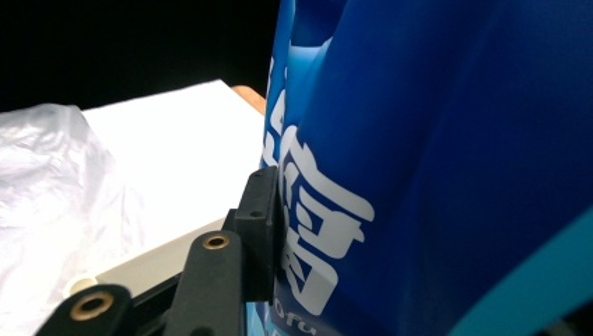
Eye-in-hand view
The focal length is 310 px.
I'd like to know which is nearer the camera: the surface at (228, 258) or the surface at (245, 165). The surface at (228, 258)
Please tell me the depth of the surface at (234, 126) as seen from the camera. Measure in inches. 20.5 in
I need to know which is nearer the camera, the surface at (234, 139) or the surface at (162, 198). The surface at (162, 198)
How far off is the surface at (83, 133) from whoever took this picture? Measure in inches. 11.4 in
